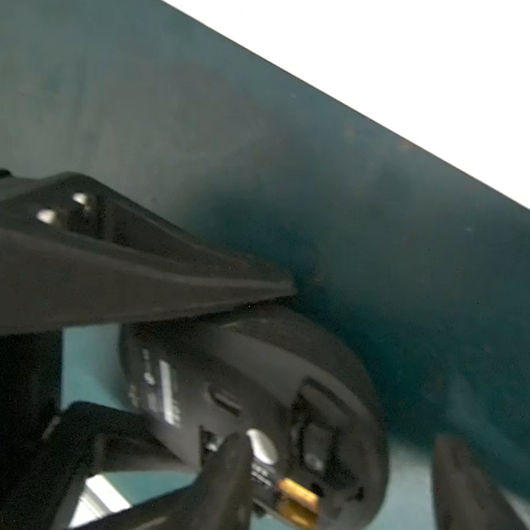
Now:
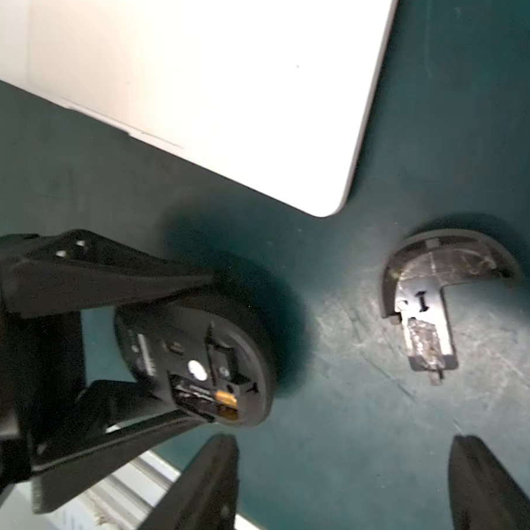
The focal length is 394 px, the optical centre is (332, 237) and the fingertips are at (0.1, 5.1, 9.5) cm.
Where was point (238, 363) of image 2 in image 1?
[339, 452]
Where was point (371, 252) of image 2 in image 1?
out of view
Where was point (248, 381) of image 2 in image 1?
[352, 483]
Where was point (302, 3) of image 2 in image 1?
out of view
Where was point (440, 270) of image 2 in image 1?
out of view
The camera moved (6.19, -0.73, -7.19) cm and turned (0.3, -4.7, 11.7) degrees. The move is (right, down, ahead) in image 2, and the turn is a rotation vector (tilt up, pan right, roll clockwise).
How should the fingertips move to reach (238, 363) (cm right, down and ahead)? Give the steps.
In image 1: (339, 452)
Lens distortion: small
With the camera's turn undone = (339, 452) rotated by (-0.3, 4.7, -11.7) degrees = (416, 447)
Disparity in x = 416 - 238 = 178 px
Pixels from centre = 416 - 332 = 84 px
Depth = (focal length · move right - pixels from centre · move ahead) / disparity = (394 · 6.19 - 84 · (-7.19)) / 178 = (2438.86 - (-603.96)) / 178 = 3042.82 / 178 = 17.1 cm
Right of the camera ≈ -4.1 cm
Down from the camera ≈ 5.1 cm
Offset = (right, down, depth) - fingertips = (-4.1, 5.1, 17.1) - (0.1, 5.1, 9.5) = (-4.2, 0.0, 7.6) cm
Would closing now pinch that exact spot? no
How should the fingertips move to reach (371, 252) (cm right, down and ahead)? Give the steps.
In image 1: out of view, so can't triangulate
Depth by eye ≈ 16.6 cm
Right of the camera = (x - centre x) · depth / focal length = (371 - 332) · 16.6 / 394 = 1.6 cm
Down from the camera = (y - centre y) · depth / focal length = (252 - 237) · 16.6 / 394 = 0.6 cm
Offset = (right, down, depth) - fingertips = (1.6, 0.6, 16.6) - (0.1, 5.1, 9.5) = (1.5, -4.5, 7.1) cm
Would closing now pinch that exact spot? no
